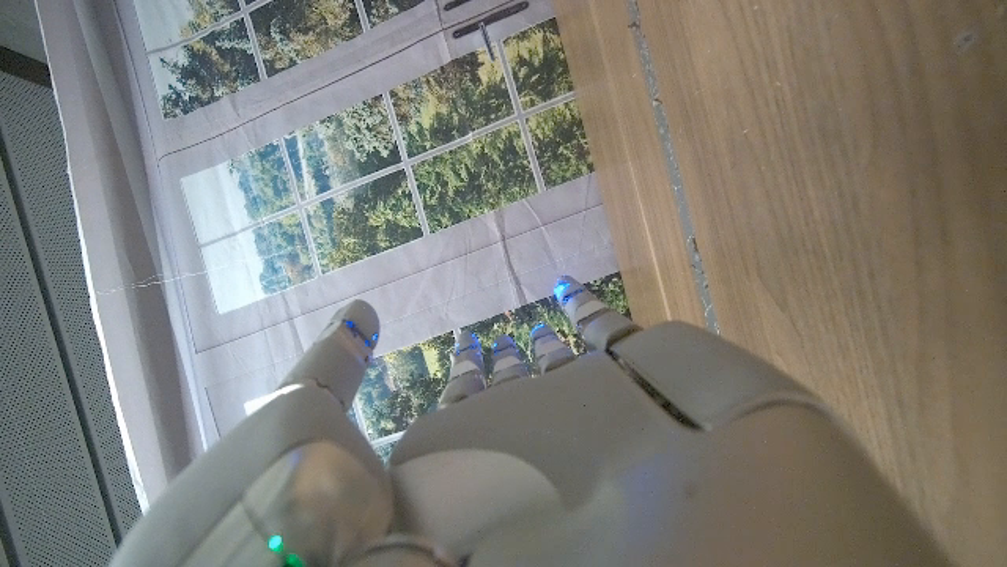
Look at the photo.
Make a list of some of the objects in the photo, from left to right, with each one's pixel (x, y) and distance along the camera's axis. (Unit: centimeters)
1. window print fabric backdrop: [200, 52], 61.5 cm
2. window print fabric backdrop: [475, 134], 56.2 cm

